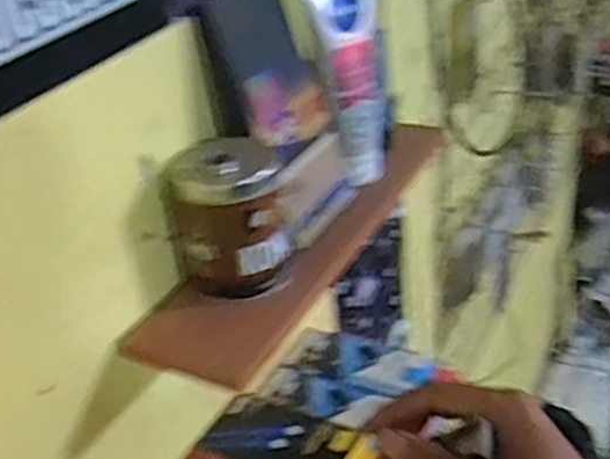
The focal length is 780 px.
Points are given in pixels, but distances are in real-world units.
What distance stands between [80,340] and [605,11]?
1.831 meters

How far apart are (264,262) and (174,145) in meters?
0.102

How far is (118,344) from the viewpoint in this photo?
533mm

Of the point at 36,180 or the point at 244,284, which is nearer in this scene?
the point at 36,180

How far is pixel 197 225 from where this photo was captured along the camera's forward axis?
0.527 meters

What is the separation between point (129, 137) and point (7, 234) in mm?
107

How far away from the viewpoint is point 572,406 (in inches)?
79.87

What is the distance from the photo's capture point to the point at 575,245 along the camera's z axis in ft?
7.385

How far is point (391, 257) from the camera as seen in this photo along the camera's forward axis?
976mm

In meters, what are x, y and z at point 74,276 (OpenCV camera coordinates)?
(-0.146, 0.030, 0.494)

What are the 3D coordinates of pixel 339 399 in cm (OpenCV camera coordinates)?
(3.0, 15.0, 69.5)

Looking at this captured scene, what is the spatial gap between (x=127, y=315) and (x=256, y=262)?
9.5cm

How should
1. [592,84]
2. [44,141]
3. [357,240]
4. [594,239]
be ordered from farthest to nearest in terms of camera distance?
[594,239]
[592,84]
[357,240]
[44,141]

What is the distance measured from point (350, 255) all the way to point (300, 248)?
10.81 inches

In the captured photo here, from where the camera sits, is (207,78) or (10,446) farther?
(207,78)

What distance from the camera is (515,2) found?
3.402 feet

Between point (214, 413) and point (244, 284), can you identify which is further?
point (214, 413)

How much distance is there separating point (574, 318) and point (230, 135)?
1.939m

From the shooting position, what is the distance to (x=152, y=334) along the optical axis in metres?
0.555

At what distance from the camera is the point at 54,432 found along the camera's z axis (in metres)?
0.492

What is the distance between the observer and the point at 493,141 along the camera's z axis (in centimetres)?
130.9

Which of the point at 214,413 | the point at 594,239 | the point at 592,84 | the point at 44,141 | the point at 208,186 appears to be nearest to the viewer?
the point at 44,141

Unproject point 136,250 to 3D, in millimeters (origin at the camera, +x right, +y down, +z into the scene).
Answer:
(-116, 15, 534)
